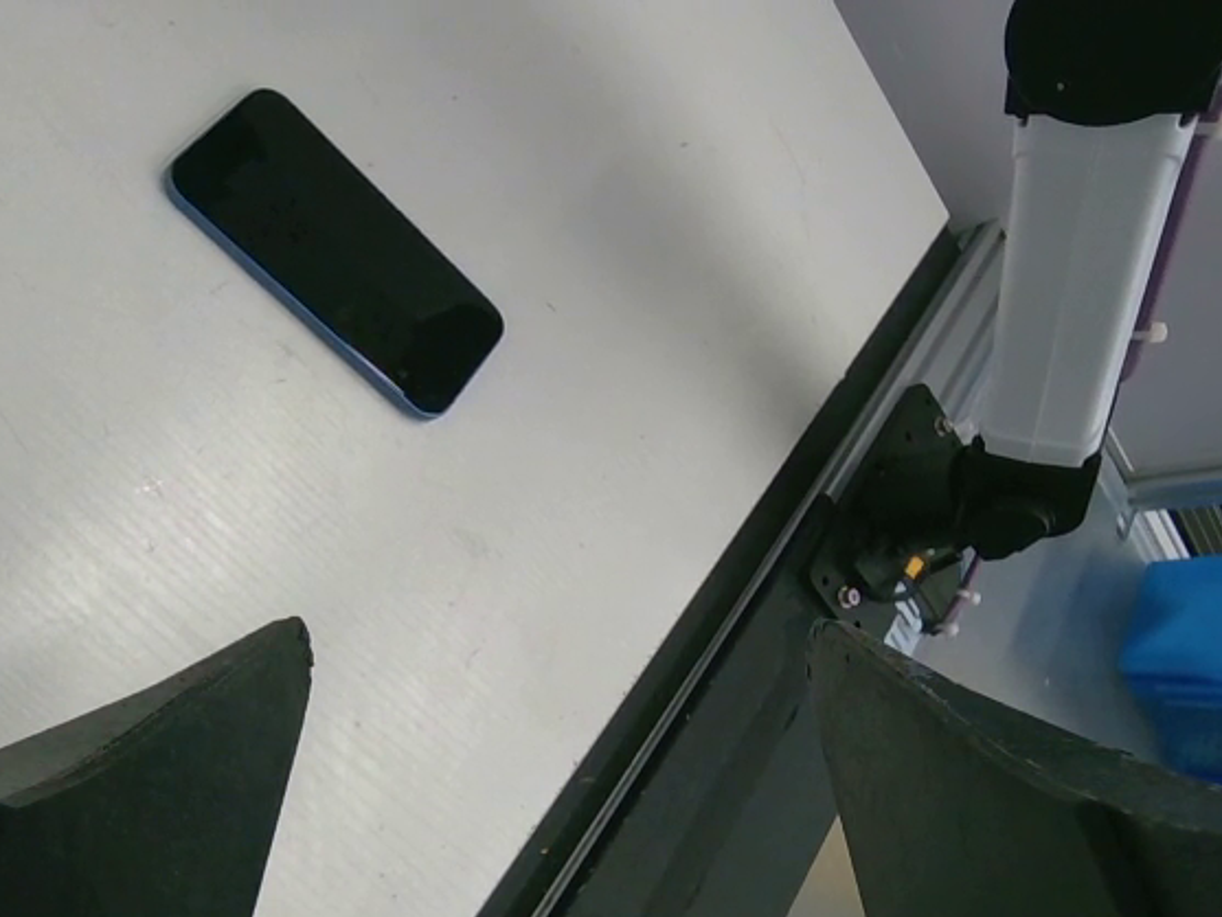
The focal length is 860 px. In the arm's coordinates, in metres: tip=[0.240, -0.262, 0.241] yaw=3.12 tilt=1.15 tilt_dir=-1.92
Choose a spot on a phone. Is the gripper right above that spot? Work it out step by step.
Phone: at (262, 180)
Spot straight below the gripper: (216, 660)
Gap right in the image ~ 0.003 m
Gap up in the image ~ 0.196 m
Image right, in the arm's axes = (cos(yaw), sin(yaw)) = (cos(3.12), sin(3.12)) = (-1.000, 0.022)
Image up, in the arm's axes = (-sin(yaw), cos(yaw)) = (-0.022, -1.000)
Move = gap right * image right + gap up * image up = 0.003 * (-1.000, 0.022) + 0.196 * (-0.022, -1.000) = (-0.007, -0.196) m
Goal = tip + move = (0.240, -0.262) + (-0.007, -0.196) = (0.233, -0.458) m
Distance to move = sqrt((-0.007)**2 + (-0.196)**2) = 0.196 m
Lined up (within 0.02 m)? 0.196 >= 0.02, so no
